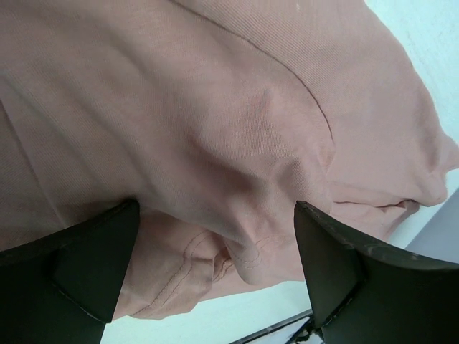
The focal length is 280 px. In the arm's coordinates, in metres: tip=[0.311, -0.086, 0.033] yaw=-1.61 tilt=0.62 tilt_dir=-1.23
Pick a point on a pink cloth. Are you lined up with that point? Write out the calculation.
Pink cloth: pixel (217, 111)
Spot straight below the gripper: (204, 196)
Gap right in the image ≈ 0.011 m
Gap up in the image ≈ 0.046 m
Image right, in the arm's axes = (cos(yaw), sin(yaw)) = (cos(-1.61), sin(-1.61)) = (-0.039, -0.999)
Image up, in the arm's axes = (-sin(yaw), cos(yaw)) = (0.999, -0.039)
Move = gap right × image right + gap up × image up = 0.011 × (-0.039, -0.999) + 0.046 × (0.999, -0.039) = (0.046, -0.013) m
Goal = tip + move = (0.311, -0.086) + (0.046, -0.013) = (0.357, -0.099) m
Length of the move = √(0.046² + (-0.013)²) = 0.048 m
Lined up (within 0.02 m)? 0.048 ≥ 0.02, so no
